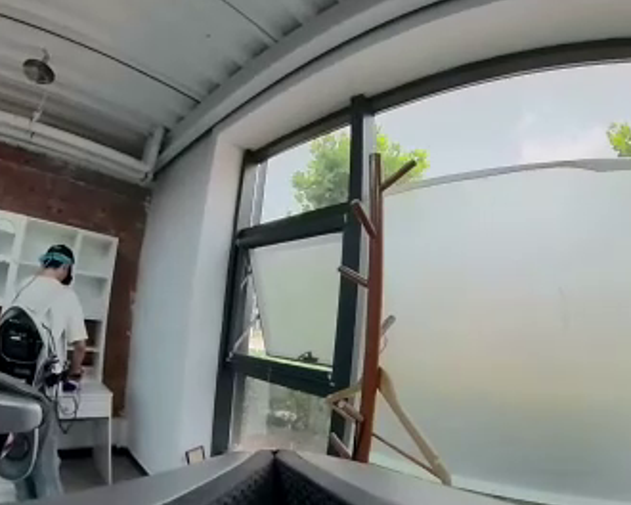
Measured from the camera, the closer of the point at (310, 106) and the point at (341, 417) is the point at (341, 417).
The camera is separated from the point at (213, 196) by 6.1 feet.
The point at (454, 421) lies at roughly 3.2 feet from the camera.
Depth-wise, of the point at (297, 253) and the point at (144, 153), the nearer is the point at (297, 253).
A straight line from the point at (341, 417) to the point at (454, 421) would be 1.5 feet long.
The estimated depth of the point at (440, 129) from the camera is 4.5 feet.
